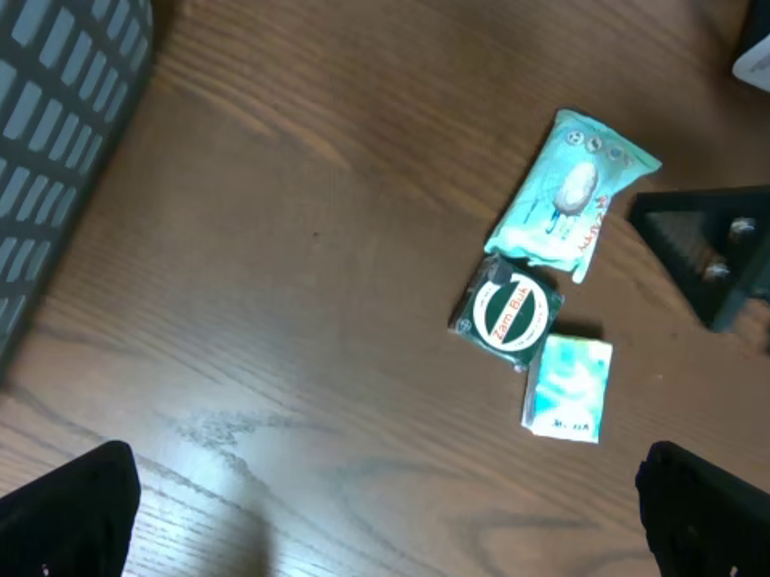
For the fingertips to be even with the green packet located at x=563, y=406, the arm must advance 9.1 inches.
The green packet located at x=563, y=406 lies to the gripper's right.
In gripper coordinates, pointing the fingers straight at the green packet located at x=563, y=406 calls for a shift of 5.1 inches right and 6.7 inches down.
